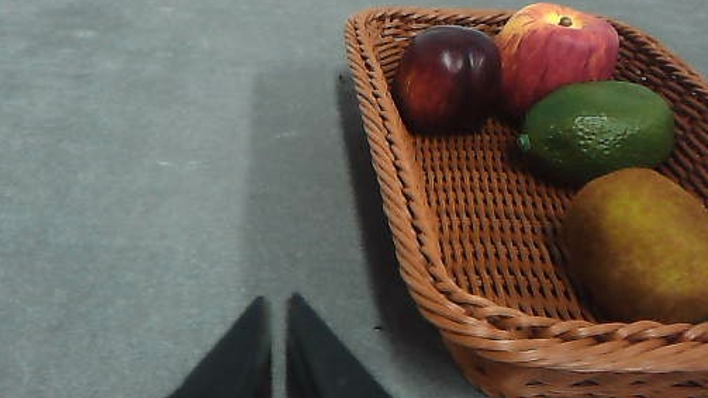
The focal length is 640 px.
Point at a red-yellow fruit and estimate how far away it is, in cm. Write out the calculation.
Position in the image: (558, 52)
Opposite edges: (501, 70), (612, 23)
Size in the image = √((612 - 501)² + (70 - 23)²) = 121 px
Physical size ≈ 6.8 cm
Distance from the camera = focal length × physical size / size in the image = 640 × 6.8 / 121 = 36.0 cm
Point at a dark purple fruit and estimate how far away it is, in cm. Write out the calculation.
Position in the image: (445, 76)
Opposite edges: (393, 79), (500, 79)
Size in the image = 500 - 393 = 107 px
Physical size ≈ 6.2 cm
Distance from the camera = focal length × physical size / size in the image = 640 × 6.2 / 107 = 37.1 cm
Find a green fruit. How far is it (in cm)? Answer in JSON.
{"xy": [597, 127], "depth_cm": 32.3}
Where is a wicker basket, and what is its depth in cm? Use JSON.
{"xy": [422, 229], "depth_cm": 23.1}
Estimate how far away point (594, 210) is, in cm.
26.2
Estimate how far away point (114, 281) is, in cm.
28.5
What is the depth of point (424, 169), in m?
0.361
